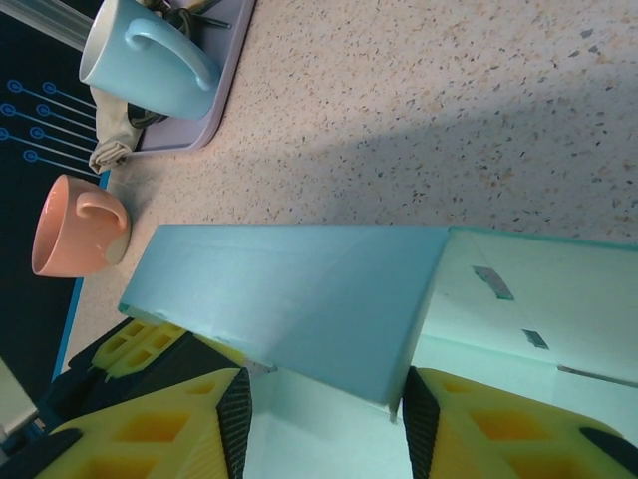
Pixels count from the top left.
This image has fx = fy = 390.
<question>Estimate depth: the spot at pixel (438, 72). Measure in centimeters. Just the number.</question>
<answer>21.1</answer>
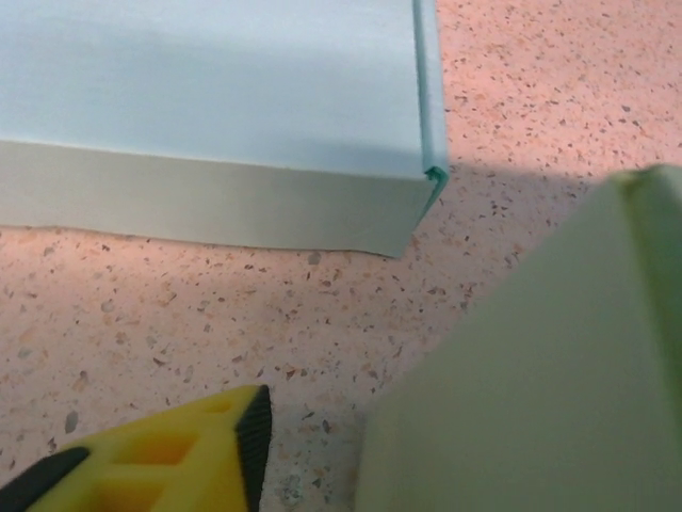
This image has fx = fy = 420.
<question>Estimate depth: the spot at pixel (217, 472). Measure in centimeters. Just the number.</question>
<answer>6.3</answer>
